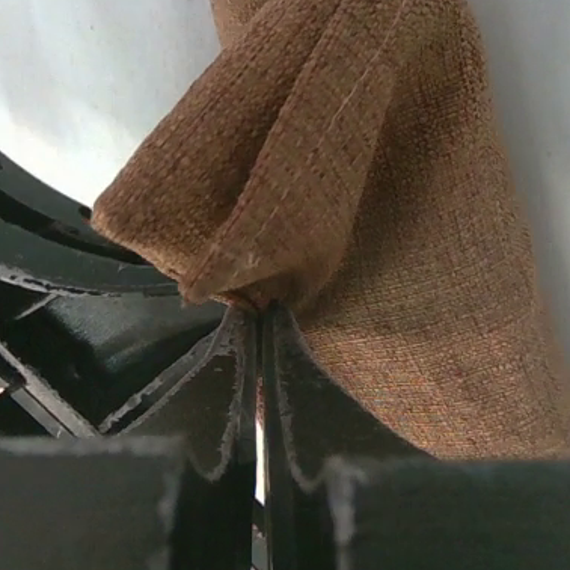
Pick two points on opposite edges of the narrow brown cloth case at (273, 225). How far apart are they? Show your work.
True size ≈ 7.1 cm
Edge pixels: (148, 258), (507, 164)
Size in the image = √((507 − 148)² + (258 − 164)²) = 371 px
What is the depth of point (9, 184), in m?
0.183
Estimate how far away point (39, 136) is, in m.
0.350
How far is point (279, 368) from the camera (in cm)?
10.5
